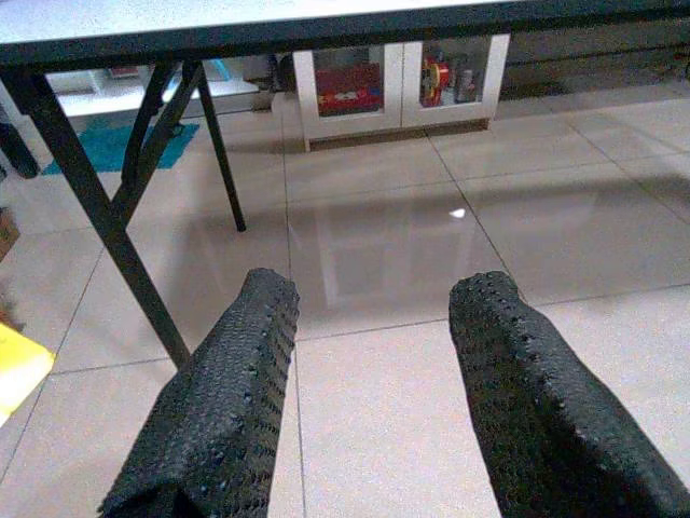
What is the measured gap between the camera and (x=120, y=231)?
620 mm

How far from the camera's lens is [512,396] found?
0.070 meters

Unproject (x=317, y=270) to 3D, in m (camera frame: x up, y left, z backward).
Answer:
(-0.045, 0.073, -1.168)

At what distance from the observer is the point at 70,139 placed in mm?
523

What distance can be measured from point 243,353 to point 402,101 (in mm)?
1556

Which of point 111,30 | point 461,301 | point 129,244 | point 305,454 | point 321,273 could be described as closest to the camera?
point 461,301

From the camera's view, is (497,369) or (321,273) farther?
(321,273)

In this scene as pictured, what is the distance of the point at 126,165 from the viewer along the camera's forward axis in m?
0.655

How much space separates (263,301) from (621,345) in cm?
107.3

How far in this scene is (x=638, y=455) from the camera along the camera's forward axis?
0.184 ft

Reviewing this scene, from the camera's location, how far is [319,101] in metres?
1.508

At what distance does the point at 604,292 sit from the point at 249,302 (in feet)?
3.800

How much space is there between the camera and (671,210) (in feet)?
4.033

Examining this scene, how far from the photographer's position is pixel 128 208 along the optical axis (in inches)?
25.91

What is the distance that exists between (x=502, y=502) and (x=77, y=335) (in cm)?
121.5

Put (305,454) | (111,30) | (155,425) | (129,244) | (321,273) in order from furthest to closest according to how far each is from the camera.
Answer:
(321,273), (305,454), (129,244), (111,30), (155,425)

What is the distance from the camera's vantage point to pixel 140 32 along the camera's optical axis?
15.09 inches

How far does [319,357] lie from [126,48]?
734 mm

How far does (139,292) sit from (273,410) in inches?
26.68

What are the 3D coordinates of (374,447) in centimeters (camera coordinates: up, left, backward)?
(-36.8, -5.7, -82.7)

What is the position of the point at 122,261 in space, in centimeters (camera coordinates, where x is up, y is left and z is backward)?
(-1.2, 32.7, -64.0)

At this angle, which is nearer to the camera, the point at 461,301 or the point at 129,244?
the point at 461,301
